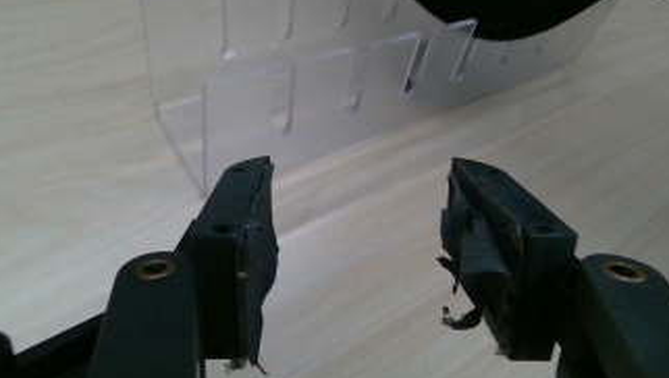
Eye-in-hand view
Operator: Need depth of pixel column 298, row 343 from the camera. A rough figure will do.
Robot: 18 centimetres
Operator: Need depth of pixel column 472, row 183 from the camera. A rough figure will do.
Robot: 10 centimetres
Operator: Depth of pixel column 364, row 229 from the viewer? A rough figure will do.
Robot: 22 centimetres
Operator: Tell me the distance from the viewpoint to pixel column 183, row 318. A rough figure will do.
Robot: 6 centimetres
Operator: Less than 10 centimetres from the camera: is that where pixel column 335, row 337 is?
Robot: no
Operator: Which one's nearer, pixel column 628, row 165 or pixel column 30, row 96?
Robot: pixel column 30, row 96
